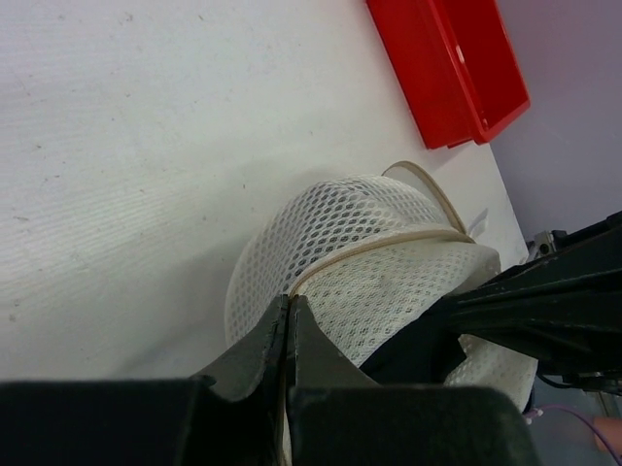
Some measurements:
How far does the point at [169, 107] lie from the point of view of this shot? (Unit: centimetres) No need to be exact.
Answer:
26cm
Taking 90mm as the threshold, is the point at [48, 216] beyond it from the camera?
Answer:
Yes
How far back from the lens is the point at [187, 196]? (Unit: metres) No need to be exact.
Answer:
0.25m
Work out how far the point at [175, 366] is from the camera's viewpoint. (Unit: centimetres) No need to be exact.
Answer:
23cm
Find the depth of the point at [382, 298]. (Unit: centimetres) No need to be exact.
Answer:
15cm
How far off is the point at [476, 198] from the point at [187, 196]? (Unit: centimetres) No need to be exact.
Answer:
48cm
